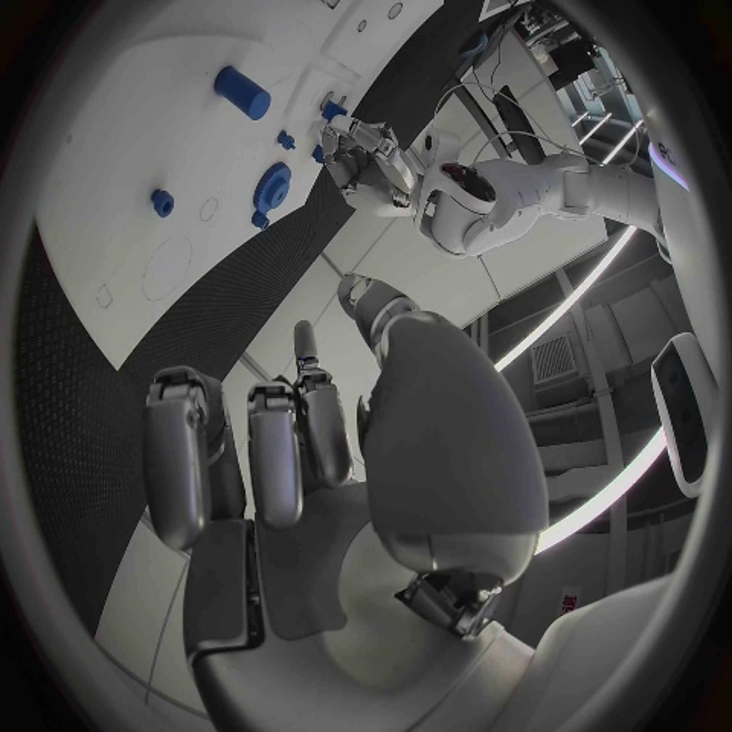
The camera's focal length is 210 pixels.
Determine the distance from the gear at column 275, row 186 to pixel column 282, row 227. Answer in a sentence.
Going straight from the gear at column 275, row 186 to pixel column 282, row 227 covers 19.2 cm.
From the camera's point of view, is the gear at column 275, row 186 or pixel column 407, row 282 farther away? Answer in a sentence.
Ranking pixel column 407, row 282 and the gear at column 275, row 186 by depth, the farther comes out as pixel column 407, row 282.
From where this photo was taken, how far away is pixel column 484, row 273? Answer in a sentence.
By my estimate, pixel column 484, row 273 is 130.4 cm from the camera.
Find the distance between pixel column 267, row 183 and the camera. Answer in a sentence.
The distance between the lens and pixel column 267, row 183 is 20.1 cm.
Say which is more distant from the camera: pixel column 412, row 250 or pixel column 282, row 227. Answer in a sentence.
Given pixel column 412, row 250 and pixel column 282, row 227, the farther one from the lens is pixel column 412, row 250.
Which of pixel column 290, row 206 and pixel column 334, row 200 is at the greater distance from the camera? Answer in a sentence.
Between pixel column 334, row 200 and pixel column 290, row 206, the one that lies farther from the camera is pixel column 334, row 200.
